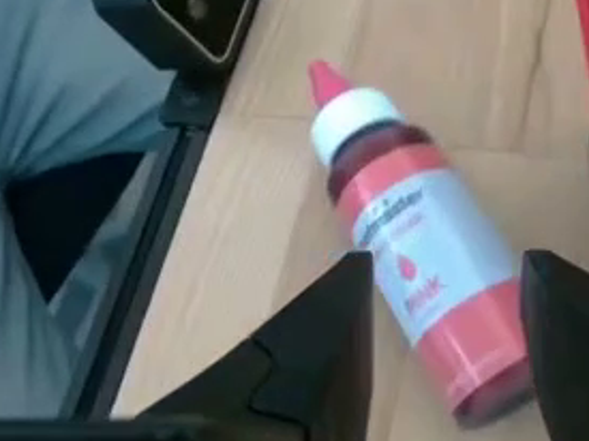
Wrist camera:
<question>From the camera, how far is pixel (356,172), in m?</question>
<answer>0.184 m</answer>
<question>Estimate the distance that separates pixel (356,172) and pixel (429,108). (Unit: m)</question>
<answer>0.049 m</answer>
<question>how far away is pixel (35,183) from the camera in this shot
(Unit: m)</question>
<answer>0.663 m</answer>
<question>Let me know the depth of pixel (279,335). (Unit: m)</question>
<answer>0.076 m</answer>
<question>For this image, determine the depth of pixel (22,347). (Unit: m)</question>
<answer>0.583 m</answer>
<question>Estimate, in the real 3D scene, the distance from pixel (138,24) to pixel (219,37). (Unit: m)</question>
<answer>0.029 m</answer>
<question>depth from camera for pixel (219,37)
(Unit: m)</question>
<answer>0.243 m</answer>
